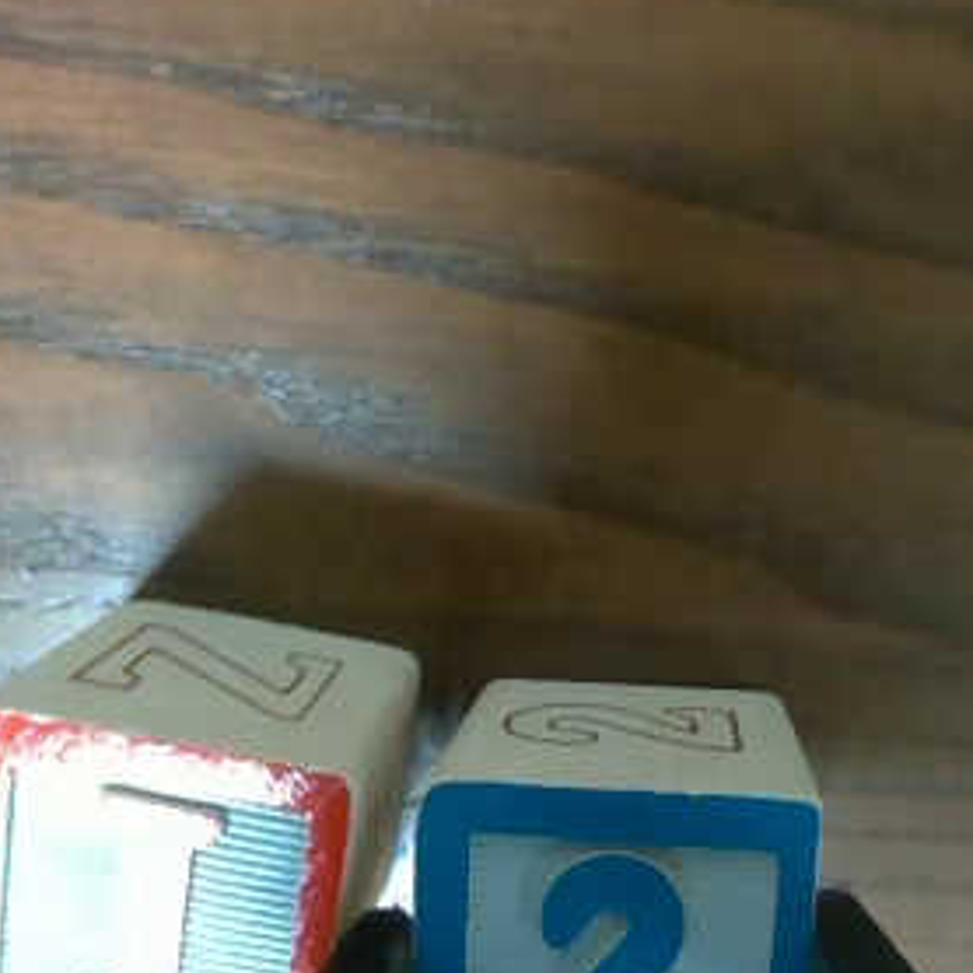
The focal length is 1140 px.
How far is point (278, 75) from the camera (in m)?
0.101
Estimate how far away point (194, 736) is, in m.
0.085
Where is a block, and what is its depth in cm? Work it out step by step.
Location: (617, 813)
Opposite edges: (414, 900), (808, 931)
Apparent span = sqrt((808 - 414)**2 + (931 - 900)**2) = 395 px
True span ~ 2.9 cm
Distance = focal length * true span / apparent span = 1140 * 2.9 / 395 = 8.4 cm
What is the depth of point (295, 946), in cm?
8.6
